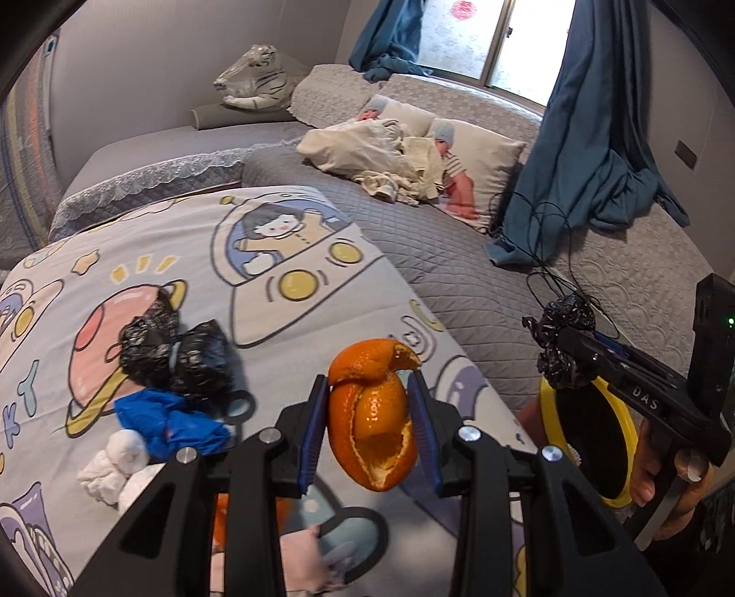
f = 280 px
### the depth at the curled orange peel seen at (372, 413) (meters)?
0.101 m.

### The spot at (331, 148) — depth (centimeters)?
84.1 cm.

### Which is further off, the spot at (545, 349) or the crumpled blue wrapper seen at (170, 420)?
The spot at (545, 349).

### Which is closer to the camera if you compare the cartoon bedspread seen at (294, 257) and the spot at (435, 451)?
The spot at (435, 451).

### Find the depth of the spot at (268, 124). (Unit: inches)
57.9 in.

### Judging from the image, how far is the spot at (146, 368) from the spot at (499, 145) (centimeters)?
106.5 cm.

